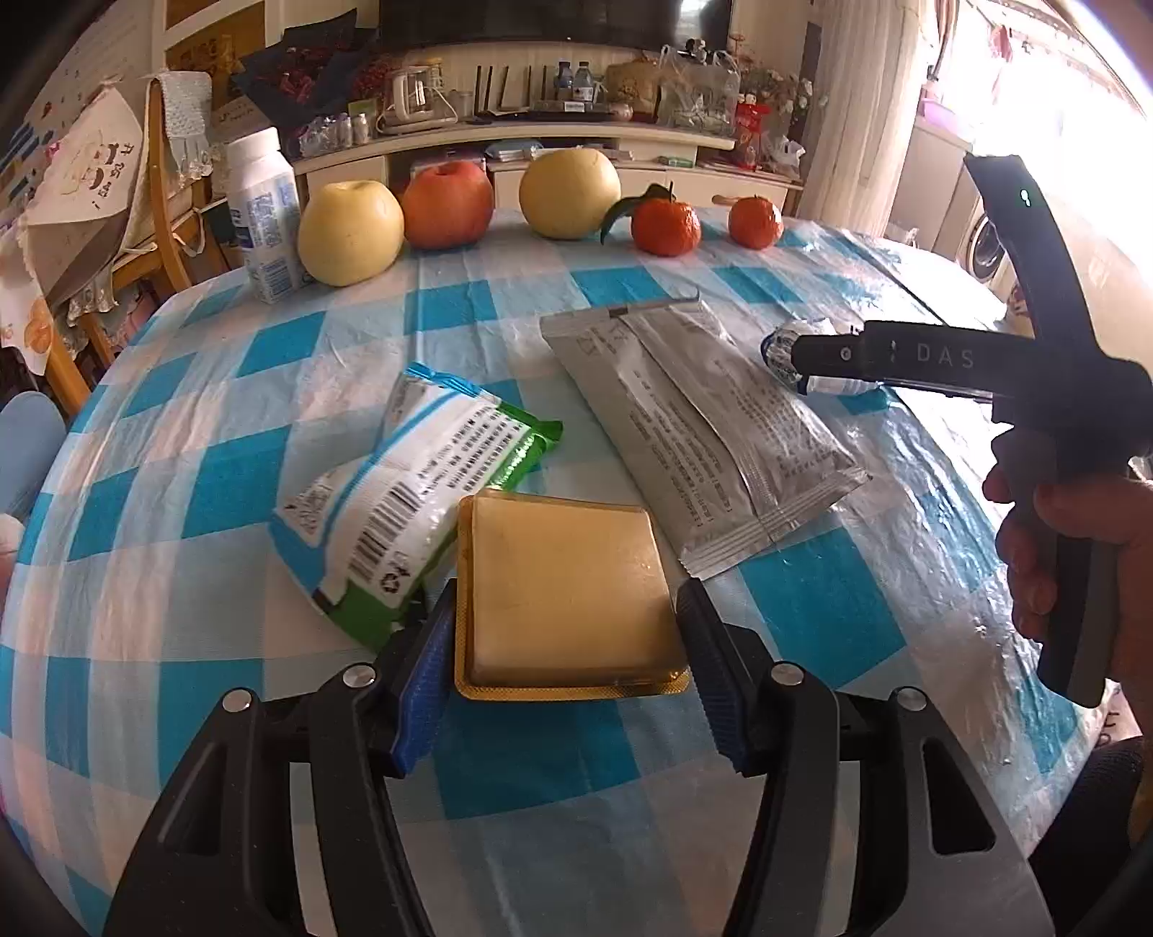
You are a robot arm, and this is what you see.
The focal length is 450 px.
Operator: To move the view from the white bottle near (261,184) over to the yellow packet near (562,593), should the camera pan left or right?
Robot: Right
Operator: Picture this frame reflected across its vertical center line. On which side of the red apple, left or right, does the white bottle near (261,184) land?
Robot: Right
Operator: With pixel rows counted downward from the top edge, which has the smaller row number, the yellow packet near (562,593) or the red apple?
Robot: The red apple
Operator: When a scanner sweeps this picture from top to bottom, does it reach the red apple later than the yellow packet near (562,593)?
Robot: No
